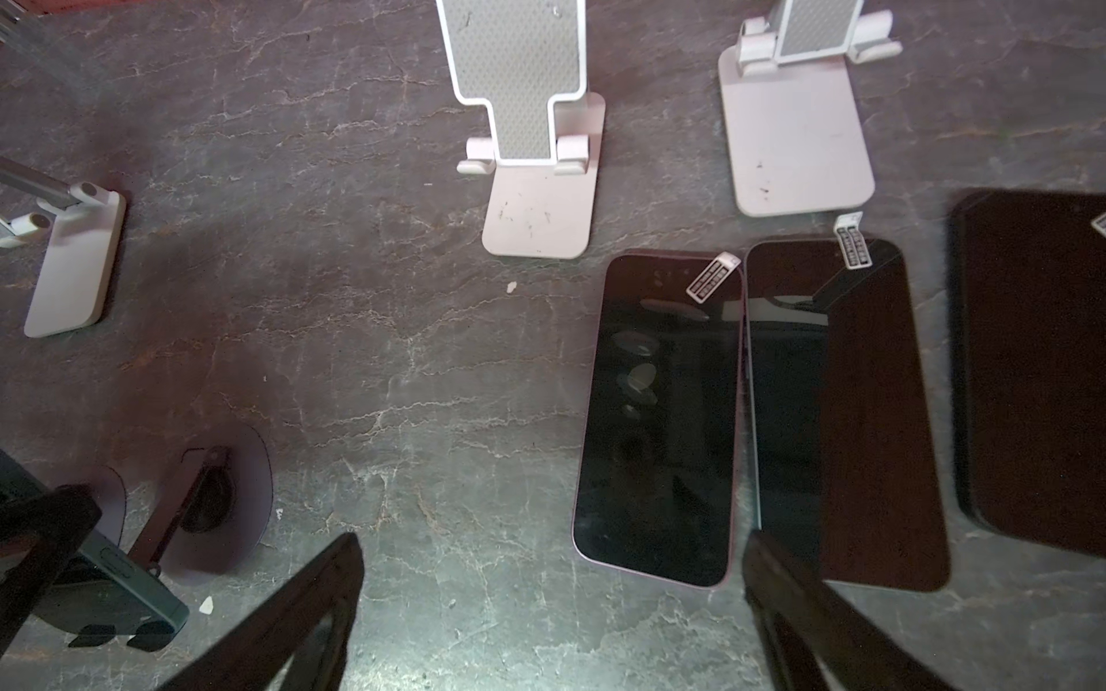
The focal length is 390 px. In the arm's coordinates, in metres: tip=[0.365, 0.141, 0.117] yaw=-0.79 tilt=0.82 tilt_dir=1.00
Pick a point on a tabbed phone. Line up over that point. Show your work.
Tabbed phone: pixel (654, 490)
Where the gripper would land: (594, 523)
Error right in the picture ≈ 0.029 m
Error up in the picture ≈ 0.014 m
Picture right, in the arm's axes = (cos(yaw), sin(yaw)) = (cos(-0.79), sin(-0.79)) = (0.704, -0.710)
Picture up, in the arm's axes = (-sin(yaw), cos(yaw)) = (0.710, 0.704)
Move = error right × picture right + error up × picture up = 0.029 × (0.704, -0.710) + 0.014 × (0.710, 0.704) = (0.030, -0.011) m
New position = tip + move = (0.365, 0.141) + (0.030, -0.011) = (0.395, 0.130) m
Distance to move = √(0.030² + (-0.011)²) = 0.032 m
Lined up already (within 0.02 m)? 0.032 ≥ 0.02, so no
